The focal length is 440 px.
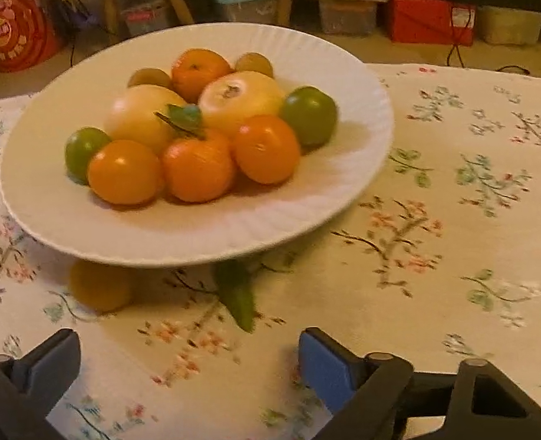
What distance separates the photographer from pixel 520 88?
0.952ft

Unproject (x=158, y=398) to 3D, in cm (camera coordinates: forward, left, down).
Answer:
(16.0, 4.3, 7.1)

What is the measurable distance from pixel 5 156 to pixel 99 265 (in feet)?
0.294

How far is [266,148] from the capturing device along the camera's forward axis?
0.192 meters

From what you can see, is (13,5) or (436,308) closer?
(436,308)

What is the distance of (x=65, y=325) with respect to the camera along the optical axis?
18.2cm

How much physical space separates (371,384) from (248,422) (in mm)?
81

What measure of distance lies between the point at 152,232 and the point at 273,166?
60 millimetres

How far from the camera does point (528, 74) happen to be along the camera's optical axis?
2.977 feet

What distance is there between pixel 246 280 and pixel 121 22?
1082 mm

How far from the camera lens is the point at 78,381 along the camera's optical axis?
0.165 metres

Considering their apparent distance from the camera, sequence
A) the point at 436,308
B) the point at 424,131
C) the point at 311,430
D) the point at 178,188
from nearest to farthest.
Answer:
the point at 311,430 → the point at 436,308 → the point at 178,188 → the point at 424,131

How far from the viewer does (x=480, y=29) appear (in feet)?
3.256

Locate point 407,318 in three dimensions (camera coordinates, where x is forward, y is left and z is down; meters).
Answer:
(0.174, -0.058, 0.040)

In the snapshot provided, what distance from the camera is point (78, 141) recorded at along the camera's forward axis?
20.3 cm

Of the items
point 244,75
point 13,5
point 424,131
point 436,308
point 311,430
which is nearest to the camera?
point 311,430

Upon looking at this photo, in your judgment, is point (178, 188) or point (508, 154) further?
point (508, 154)

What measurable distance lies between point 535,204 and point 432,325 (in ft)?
0.340

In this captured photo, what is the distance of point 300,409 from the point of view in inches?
6.04

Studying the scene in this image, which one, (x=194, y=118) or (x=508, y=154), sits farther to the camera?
(x=508, y=154)

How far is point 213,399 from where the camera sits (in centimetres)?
16.0

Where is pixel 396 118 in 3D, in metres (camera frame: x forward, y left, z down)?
(0.266, -0.082, -0.063)

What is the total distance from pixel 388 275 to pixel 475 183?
0.278 feet
